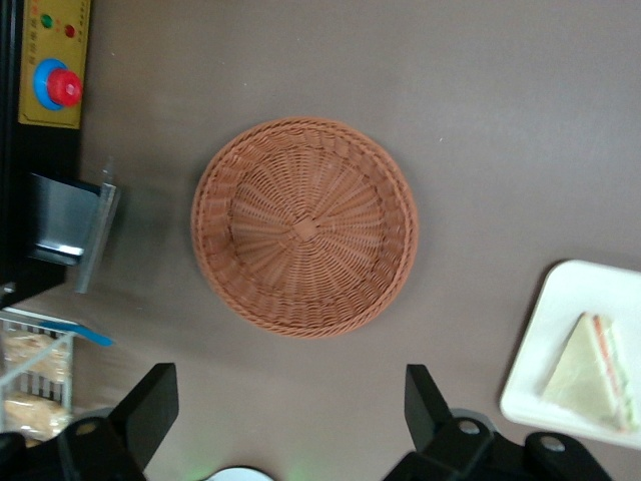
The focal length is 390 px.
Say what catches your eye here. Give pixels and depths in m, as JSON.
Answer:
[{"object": "cream tray", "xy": [560, 301], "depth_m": 0.549}, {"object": "wrapped triangular sandwich", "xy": [590, 366], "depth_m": 0.570}, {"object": "round reddish-brown wicker basket", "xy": [303, 225], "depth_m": 0.538}, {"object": "red button", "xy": [56, 86], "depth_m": 0.446}]

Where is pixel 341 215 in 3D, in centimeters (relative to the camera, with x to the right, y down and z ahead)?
(2.4, -4.0, 52.9)

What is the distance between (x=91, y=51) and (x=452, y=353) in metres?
0.66

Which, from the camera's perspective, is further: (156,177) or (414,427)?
(156,177)

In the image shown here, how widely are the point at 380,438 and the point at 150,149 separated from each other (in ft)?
1.88

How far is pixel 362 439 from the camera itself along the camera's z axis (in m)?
0.64

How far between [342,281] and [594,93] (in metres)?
0.40

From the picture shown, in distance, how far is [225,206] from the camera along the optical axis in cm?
53.8

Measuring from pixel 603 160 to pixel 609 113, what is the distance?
58 mm

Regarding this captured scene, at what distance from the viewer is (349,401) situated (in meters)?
0.63

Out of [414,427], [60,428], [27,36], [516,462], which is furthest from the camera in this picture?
[60,428]

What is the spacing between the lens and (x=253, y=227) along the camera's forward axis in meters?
0.55

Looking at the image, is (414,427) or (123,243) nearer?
(414,427)

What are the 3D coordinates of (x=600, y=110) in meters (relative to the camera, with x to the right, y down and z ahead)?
(0.347, -0.169, 0.483)

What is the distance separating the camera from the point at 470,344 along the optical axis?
582 millimetres

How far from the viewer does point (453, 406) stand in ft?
2.01

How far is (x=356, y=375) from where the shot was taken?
613 millimetres

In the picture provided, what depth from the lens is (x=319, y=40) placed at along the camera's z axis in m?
0.49
